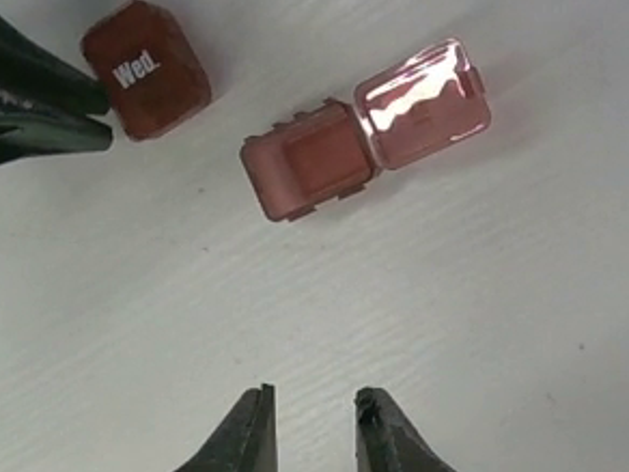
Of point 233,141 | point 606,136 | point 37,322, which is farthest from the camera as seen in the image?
point 37,322

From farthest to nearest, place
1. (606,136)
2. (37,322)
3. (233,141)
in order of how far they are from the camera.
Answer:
1. (37,322)
2. (233,141)
3. (606,136)

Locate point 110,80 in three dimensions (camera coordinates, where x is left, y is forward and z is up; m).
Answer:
(0.065, 0.275, 0.049)

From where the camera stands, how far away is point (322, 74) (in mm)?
282

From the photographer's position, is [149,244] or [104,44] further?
[149,244]

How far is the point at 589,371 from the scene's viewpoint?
0.893 feet

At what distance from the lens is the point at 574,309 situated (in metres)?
0.27

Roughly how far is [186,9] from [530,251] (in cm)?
14.0

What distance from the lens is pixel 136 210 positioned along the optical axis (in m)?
0.30

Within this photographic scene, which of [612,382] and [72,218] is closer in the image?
[612,382]

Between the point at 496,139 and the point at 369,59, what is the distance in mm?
48

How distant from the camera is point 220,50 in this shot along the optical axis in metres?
0.29

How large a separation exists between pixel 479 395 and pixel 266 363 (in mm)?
76

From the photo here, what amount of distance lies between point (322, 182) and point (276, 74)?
0.05 m

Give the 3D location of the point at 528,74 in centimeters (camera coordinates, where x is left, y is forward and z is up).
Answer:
(-6.7, 26.6, 5.0)

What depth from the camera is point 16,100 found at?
244mm

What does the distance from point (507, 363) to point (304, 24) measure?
0.13 m

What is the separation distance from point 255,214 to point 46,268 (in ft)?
0.28

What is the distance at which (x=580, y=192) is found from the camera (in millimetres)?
266

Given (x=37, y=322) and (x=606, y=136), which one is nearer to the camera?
(x=606, y=136)

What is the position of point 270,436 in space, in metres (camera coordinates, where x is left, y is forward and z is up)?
(0.007, 0.123, -0.030)

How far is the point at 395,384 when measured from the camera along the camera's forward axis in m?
0.29

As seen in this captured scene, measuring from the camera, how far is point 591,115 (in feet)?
0.86
